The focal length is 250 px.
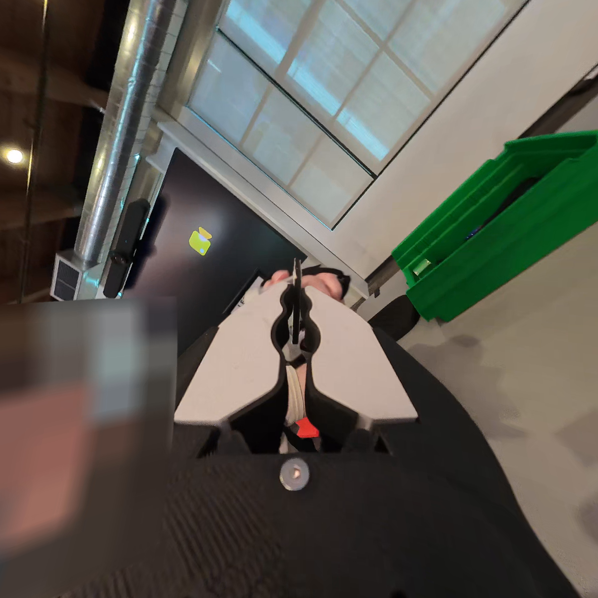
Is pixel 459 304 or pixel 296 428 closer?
pixel 459 304

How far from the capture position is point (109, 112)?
208.8 cm

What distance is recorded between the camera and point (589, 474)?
0.202m

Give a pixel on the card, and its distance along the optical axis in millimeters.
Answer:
(296, 281), 131 millimeters

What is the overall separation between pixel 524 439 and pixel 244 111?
10.627 feet

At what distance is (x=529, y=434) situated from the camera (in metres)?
0.249

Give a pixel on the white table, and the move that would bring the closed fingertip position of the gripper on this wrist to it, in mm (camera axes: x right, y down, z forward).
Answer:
(517, 404), offset (240, 122, 128)

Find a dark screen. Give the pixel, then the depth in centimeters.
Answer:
(210, 226), 158.5 centimeters

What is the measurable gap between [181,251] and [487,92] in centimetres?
280.7

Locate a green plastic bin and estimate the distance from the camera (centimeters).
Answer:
[485,233], 35.1 centimeters

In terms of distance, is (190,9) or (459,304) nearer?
(459,304)

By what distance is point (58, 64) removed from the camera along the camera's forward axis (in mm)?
2062

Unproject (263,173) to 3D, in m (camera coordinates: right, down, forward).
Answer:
(-0.390, -1.404, 2.796)

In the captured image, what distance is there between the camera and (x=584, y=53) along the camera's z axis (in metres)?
1.897

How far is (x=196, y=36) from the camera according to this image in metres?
2.326

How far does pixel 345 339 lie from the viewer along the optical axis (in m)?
0.090

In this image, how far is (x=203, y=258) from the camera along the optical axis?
5.575 feet

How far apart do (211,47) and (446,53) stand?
6.974 feet

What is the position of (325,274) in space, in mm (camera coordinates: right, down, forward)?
(30, -27, 278)

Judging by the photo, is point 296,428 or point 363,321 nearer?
point 363,321

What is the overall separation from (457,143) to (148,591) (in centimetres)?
308.7
